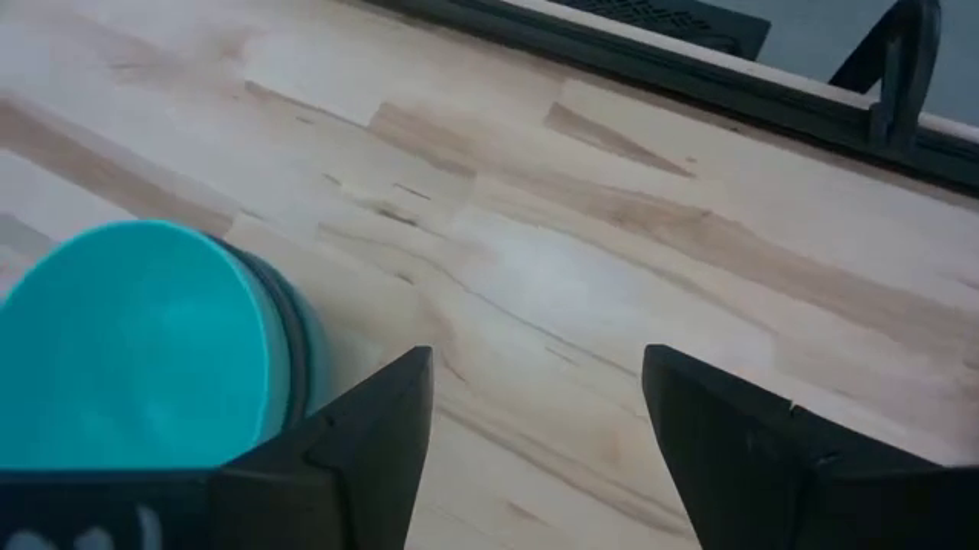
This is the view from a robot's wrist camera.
[request] Judging by the camera image, is 'the gripper is not to the left of the black frame rail at pixel <878, 135>' false or true?
a) false b) true
[reply] a) false
[request] Nudging the black frame rail at pixel <878, 135> sideways with fingers on its left side in the camera's view: away from the gripper or toward the gripper?
a) toward the gripper b) away from the gripper
[reply] b) away from the gripper
[request] To move the teal-green bowl at pixel <144, 352> toward the frame edge it is already nearest, should the wrist yaw left or right?
a) right b) left
[reply] a) right
[request] Is the claim 'the teal-green bowl at pixel <144, 352> is not on the left side of the photo' correct?
a) yes b) no
[reply] b) no
